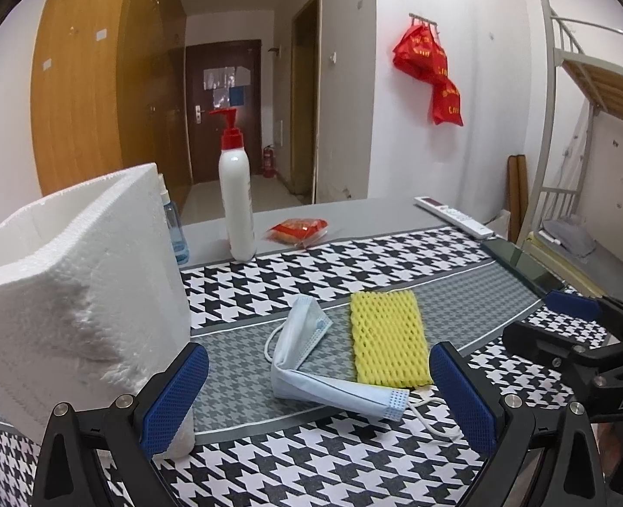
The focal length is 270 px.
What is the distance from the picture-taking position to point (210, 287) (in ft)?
1.01

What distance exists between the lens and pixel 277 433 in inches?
6.27

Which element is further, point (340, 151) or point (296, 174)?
point (296, 174)

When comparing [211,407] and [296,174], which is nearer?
[211,407]

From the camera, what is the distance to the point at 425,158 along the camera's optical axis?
143.4cm

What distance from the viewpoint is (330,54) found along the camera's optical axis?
148.5 cm

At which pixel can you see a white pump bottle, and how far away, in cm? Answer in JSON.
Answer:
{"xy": [237, 190], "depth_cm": 30.8}

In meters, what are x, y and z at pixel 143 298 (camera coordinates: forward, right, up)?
(0.131, -0.098, -0.025)

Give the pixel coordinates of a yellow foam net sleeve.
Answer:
[387,339]

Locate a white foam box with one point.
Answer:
(69, 294)

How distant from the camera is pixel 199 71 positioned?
2755 millimetres

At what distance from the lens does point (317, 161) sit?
2087mm

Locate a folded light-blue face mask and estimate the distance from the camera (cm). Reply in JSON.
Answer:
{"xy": [289, 382], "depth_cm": 15.4}

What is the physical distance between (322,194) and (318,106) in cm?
72.3

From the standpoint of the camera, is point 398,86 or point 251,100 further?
point 251,100

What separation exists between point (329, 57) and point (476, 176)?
4.503 ft

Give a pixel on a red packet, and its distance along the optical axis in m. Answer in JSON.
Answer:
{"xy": [299, 230], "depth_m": 0.389}

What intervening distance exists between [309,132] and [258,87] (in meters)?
1.38

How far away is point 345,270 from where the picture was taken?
0.34 metres

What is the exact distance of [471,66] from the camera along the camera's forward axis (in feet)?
3.87

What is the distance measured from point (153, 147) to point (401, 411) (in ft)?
6.84

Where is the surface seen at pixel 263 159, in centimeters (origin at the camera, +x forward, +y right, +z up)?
(359.8, -68.9, 133.4)
